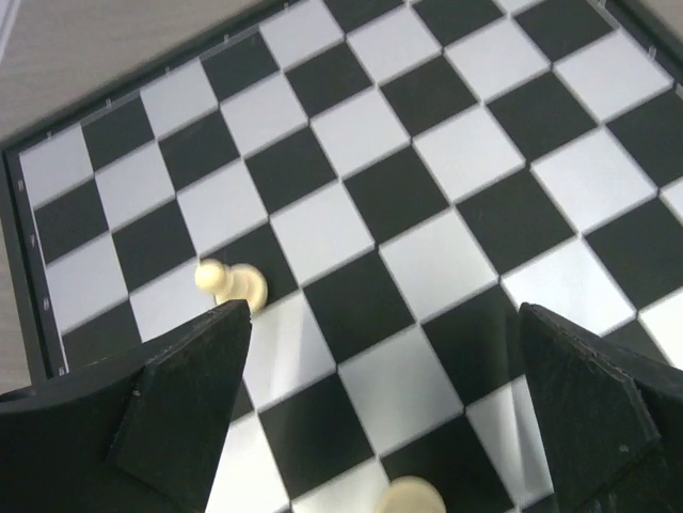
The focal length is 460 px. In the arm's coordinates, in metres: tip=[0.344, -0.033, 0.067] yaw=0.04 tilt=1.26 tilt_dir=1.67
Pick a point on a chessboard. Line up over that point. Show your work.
Chessboard: at (451, 149)
Where the gripper would land: (396, 334)
Error right in the picture ≈ 0.025 m
Error up in the picture ≈ 0.078 m
Picture right, in the arm's axes = (cos(yaw), sin(yaw)) = (cos(0.04), sin(0.04)) = (0.999, 0.040)
Picture up, in the arm's axes = (-sin(yaw), cos(yaw)) = (-0.040, 0.999)
Move = error right × picture right + error up × picture up = 0.025 × (0.999, 0.040) + 0.078 × (-0.040, 0.999) = (0.022, 0.079) m
Target = tip + move = (0.344, -0.033) + (0.022, 0.079) = (0.366, 0.046) m
Length of the move = √(0.022² + 0.079²) = 0.082 m
Lined up before the move (within 0.02 m)? 0.082 ≥ 0.02, so no
